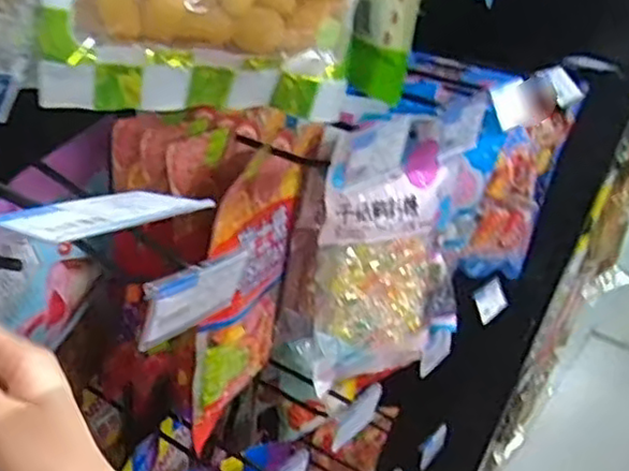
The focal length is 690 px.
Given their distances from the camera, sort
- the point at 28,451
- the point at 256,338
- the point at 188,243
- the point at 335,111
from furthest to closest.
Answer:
the point at 256,338
the point at 188,243
the point at 335,111
the point at 28,451

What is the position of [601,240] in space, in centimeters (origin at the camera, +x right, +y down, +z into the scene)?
(44.6, 1.9, 119.8)

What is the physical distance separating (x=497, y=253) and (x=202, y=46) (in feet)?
2.443

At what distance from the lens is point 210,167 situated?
0.509m

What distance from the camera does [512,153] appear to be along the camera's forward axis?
3.211 ft

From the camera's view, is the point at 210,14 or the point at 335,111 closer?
the point at 210,14

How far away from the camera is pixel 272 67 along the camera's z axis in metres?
0.385

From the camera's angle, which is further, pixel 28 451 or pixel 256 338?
pixel 256 338

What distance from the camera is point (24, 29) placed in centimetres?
29.1

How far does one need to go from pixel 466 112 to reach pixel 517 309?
608mm

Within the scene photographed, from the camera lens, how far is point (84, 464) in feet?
0.968

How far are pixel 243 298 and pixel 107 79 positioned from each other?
0.238 meters

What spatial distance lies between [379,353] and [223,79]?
1.274 feet

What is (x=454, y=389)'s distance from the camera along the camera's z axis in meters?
1.230

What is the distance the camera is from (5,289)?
45.3cm

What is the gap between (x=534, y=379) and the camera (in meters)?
1.344

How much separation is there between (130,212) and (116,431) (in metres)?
0.569

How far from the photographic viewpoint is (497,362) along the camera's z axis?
1201 millimetres

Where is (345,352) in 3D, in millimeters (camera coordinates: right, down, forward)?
(25, 112, 649)

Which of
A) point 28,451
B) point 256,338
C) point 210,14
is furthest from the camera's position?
point 256,338

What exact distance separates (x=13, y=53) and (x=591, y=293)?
1260 mm

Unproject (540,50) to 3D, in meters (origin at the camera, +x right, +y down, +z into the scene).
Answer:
(0.340, -0.279, 1.200)

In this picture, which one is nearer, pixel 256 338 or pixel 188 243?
pixel 188 243
